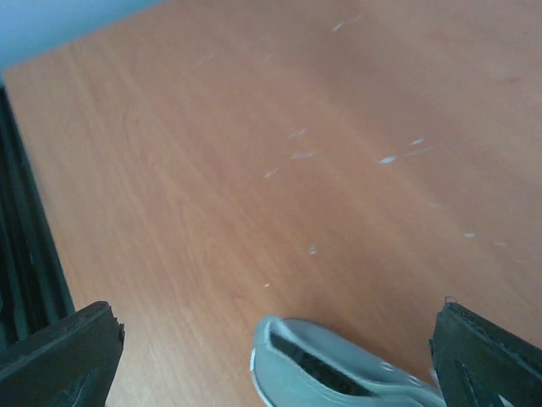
From where the picture was taken, the black rail at x=25, y=254 is about 31.6 cm away.
From where the picture was taken, the spot at pixel x=265, y=206 is about 31.9 cm away.
From where the picture was taken, the spot at pixel x=226, y=263 is about 29.6 cm away.
From where the picture was taken, the spot at pixel x=246, y=370 is about 25.3 cm away.
From where the picture was taken, the spot at pixel x=228, y=125 is about 37.2 cm away.
